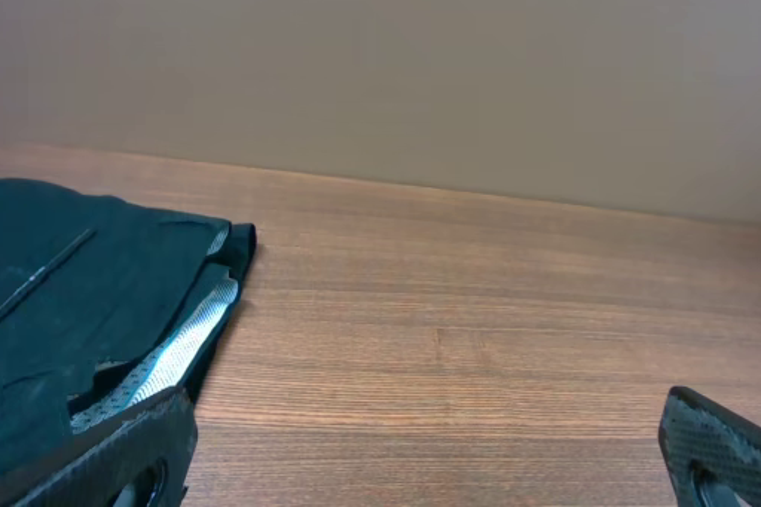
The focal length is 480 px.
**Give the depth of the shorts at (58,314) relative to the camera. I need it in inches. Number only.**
11.7

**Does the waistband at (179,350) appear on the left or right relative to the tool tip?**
left

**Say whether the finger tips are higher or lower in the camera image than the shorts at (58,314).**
lower

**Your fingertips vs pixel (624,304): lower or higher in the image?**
lower

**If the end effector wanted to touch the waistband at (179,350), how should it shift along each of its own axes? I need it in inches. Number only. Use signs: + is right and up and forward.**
(-6.2, -4.7, 6.5)

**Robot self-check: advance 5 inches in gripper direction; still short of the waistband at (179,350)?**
yes

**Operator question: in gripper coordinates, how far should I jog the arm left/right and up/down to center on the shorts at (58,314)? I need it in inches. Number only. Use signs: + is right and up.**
(-9.1, -3.9)

